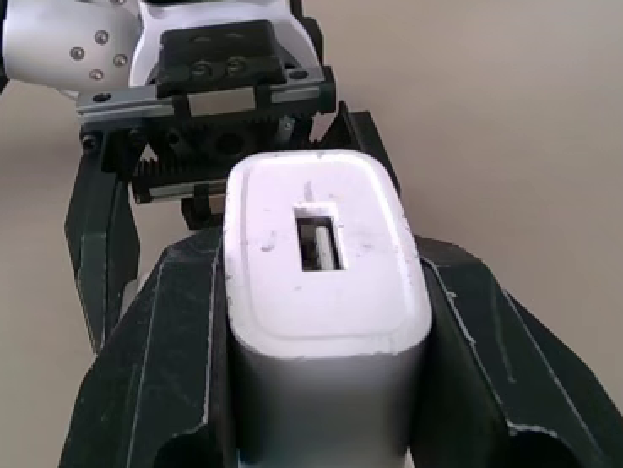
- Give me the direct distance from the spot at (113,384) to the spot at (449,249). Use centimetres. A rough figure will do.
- around 5 cm
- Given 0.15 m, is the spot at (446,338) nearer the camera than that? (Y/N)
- Y
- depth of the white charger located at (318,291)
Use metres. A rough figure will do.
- around 0.07 m
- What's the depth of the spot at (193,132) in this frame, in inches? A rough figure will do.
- around 7 in
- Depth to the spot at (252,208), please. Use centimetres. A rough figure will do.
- around 9 cm
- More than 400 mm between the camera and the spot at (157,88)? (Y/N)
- N
